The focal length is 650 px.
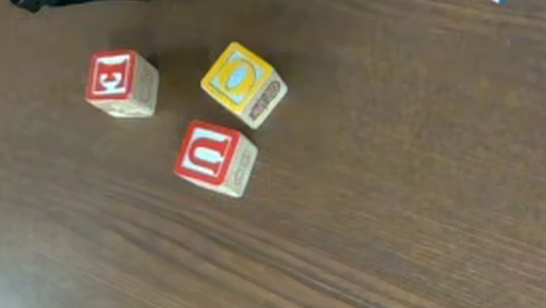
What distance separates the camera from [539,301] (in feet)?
0.996

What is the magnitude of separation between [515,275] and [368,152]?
92mm

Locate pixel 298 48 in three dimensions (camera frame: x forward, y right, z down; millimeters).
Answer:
(372, 13, -59)

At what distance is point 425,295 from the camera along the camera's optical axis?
31.8cm

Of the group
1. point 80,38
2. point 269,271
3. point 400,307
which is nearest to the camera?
point 400,307

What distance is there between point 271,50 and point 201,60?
43 mm

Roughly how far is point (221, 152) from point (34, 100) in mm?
160

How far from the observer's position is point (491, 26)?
1.128 feet

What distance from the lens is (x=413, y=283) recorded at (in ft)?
1.052

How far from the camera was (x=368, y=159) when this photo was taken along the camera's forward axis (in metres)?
0.343

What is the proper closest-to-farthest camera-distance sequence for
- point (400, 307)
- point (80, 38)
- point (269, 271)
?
point (400, 307)
point (269, 271)
point (80, 38)

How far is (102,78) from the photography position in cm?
36.8

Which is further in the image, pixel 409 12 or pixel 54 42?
pixel 54 42

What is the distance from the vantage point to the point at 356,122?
13.81 inches

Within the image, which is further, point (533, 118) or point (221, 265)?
point (221, 265)

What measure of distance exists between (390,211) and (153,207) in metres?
0.134

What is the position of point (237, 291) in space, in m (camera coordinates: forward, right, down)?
(0.345, -0.020, 0.074)

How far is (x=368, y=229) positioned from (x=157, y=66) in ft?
0.535

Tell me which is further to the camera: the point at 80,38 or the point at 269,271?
the point at 80,38

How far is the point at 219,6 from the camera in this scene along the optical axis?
0.394 metres

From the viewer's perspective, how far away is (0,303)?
38.5cm

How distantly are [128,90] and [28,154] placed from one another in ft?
0.320

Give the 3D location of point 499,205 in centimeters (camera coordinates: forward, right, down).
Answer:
(31.9, 10.7, 2.5)
